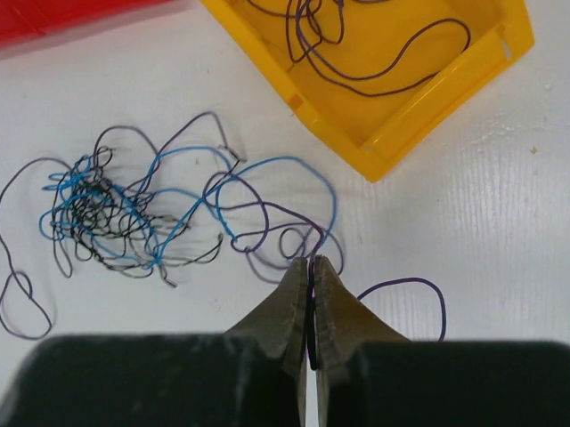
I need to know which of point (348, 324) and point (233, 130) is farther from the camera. point (233, 130)
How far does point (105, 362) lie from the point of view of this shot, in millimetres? roughly 32 mm
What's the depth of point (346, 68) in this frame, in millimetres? roughly 262 mm
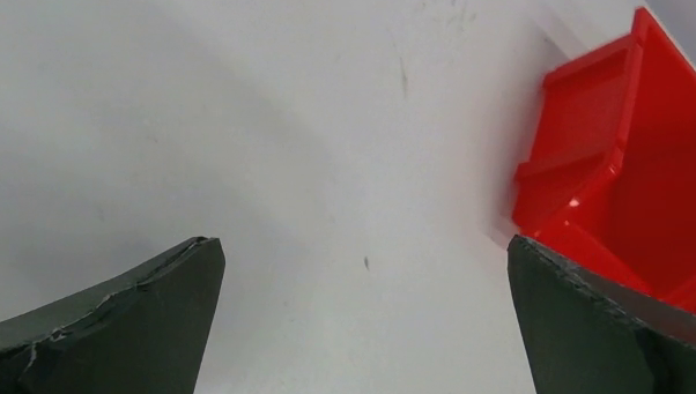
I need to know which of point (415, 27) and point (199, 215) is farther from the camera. point (415, 27)
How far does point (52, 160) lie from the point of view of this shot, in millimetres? roughly 204 mm
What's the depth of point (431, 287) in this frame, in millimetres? roughly 285 mm
